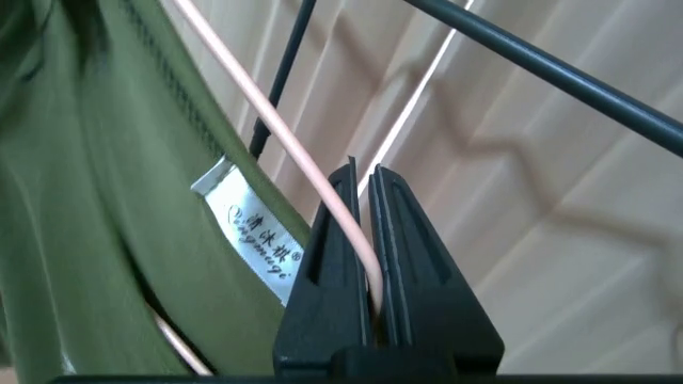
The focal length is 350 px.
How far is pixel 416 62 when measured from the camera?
0.547 m

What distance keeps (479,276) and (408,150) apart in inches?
9.57

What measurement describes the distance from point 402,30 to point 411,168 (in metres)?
0.222

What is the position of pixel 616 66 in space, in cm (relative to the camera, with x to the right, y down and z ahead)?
(31.9, -14.9, 40.1)

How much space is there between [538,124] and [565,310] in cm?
28.1

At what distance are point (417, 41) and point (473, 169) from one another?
8.41 inches

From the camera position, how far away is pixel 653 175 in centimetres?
40.5

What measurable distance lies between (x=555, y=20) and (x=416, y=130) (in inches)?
9.32

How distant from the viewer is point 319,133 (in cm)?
70.6

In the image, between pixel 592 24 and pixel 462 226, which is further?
pixel 462 226

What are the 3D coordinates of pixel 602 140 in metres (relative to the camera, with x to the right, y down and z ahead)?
(0.320, -0.067, 0.425)

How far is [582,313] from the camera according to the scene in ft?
1.647

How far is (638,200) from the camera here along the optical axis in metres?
0.421

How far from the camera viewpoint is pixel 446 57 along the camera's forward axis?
0.517m

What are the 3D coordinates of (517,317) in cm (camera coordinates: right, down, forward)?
(28.4, 19.9, 56.3)

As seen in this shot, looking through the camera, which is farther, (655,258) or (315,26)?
(315,26)

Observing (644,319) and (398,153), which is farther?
(398,153)

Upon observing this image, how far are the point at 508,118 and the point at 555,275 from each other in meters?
0.239

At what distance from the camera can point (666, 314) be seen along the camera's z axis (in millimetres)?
439

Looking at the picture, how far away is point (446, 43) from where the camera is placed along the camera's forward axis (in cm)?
51.1

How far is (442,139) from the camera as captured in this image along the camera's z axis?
0.554 m
